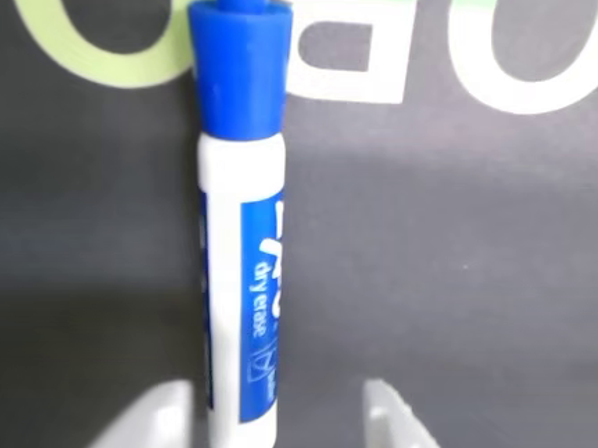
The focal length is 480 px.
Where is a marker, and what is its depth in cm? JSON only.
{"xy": [239, 28], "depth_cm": 7.7}
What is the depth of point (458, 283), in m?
0.126
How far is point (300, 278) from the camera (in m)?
0.122
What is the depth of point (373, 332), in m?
0.132
